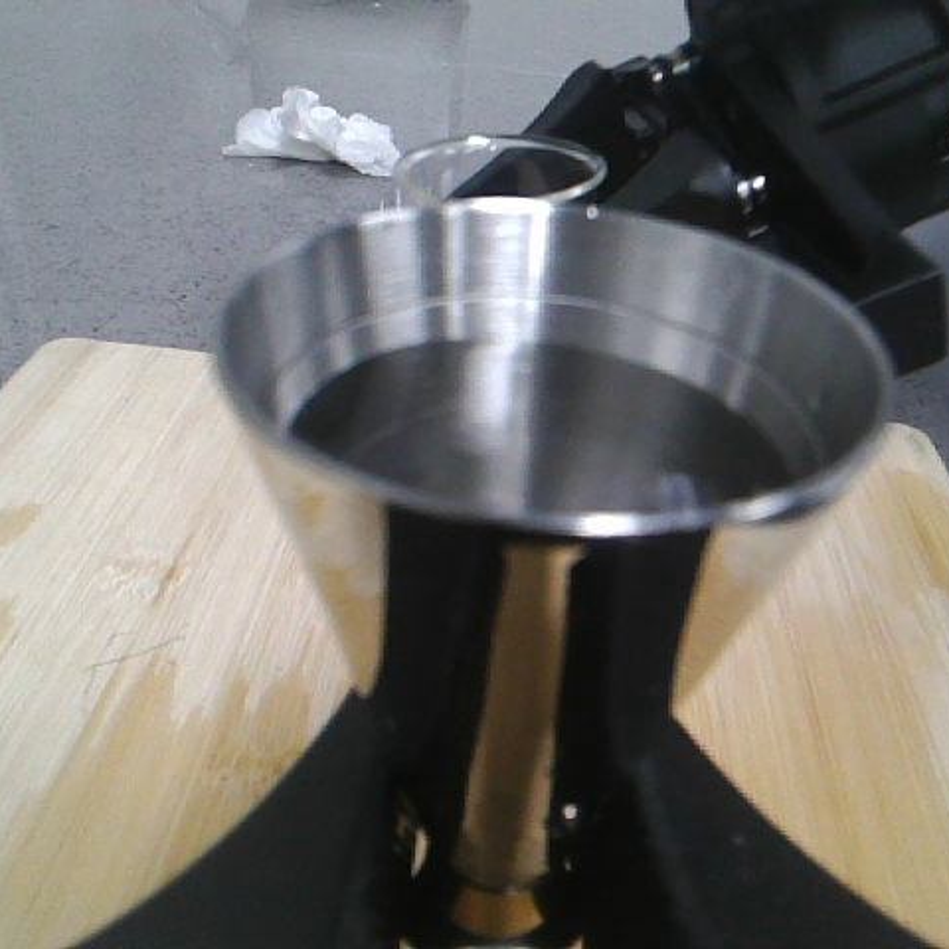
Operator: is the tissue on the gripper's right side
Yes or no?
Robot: No.
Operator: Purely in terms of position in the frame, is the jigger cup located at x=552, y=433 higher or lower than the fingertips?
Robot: Higher.
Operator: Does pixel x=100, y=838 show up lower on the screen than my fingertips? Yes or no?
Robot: Yes.
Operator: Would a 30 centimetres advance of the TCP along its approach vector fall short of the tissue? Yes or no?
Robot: Yes.
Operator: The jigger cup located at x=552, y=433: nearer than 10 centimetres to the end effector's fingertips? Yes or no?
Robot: Yes.
